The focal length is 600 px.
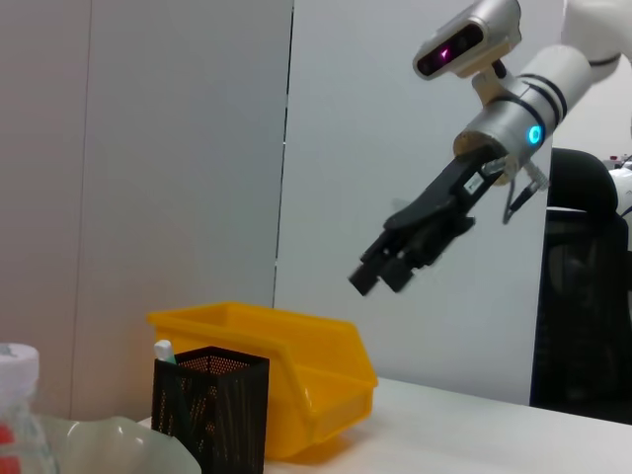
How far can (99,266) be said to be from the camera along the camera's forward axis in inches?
25.21

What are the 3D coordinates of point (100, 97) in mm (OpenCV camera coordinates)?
(-215, -147, 624)

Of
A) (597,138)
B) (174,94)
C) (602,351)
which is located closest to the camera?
(174,94)

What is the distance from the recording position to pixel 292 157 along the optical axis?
96.2 centimetres

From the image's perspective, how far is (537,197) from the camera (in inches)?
33.57

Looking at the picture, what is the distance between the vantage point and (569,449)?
659 mm

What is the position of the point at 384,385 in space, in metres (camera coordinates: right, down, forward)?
(0.109, 0.211, 0.866)

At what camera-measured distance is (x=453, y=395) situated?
83.7cm

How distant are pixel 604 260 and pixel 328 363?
1505 mm

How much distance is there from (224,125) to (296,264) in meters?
0.263

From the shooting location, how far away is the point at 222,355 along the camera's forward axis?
1.844 ft

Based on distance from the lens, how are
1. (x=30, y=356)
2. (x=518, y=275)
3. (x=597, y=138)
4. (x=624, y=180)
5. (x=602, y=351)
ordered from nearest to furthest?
(x=30, y=356) → (x=518, y=275) → (x=602, y=351) → (x=624, y=180) → (x=597, y=138)

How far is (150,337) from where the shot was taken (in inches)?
28.29

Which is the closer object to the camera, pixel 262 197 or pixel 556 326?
pixel 262 197

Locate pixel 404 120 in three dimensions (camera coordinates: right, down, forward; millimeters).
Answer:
(143, -178, 905)

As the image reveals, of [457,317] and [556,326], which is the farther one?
[556,326]

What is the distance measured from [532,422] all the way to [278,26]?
66.0 centimetres

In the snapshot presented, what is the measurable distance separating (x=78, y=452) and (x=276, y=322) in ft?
0.931

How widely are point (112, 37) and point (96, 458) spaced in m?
0.414

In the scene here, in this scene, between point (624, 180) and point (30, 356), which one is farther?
point (624, 180)

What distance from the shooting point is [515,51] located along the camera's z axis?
85.0 cm

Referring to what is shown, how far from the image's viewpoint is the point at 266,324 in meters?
0.730

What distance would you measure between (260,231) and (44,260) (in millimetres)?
388
